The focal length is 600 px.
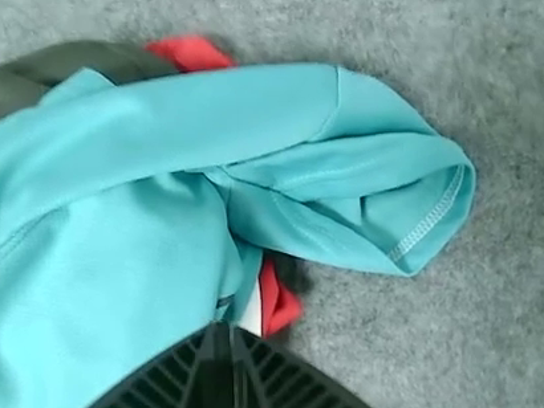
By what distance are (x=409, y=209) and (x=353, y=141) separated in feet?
0.13

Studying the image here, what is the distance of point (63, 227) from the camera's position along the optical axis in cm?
21.3

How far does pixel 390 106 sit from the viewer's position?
0.875 feet

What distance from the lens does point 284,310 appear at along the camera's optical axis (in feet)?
0.85

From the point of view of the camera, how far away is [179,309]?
0.690 ft

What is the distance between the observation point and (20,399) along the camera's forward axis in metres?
0.20

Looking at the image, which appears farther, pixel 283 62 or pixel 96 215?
pixel 283 62

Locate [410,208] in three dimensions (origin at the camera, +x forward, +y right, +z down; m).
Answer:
(0.270, 0.061, 0.002)

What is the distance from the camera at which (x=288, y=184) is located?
0.26 meters

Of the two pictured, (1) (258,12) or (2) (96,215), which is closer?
(2) (96,215)

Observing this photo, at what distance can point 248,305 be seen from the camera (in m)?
0.24

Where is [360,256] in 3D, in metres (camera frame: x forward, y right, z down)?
(0.262, 0.038, 0.023)

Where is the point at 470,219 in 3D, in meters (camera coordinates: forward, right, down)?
(0.277, 0.090, 0.007)

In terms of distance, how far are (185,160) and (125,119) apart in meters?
0.03

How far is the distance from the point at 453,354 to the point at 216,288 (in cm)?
12.4

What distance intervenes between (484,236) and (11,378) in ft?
0.67

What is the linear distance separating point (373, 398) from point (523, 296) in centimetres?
8.2

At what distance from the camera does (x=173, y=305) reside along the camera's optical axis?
0.21m

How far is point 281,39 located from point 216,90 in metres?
0.07

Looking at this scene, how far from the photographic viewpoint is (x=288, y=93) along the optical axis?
0.828 ft
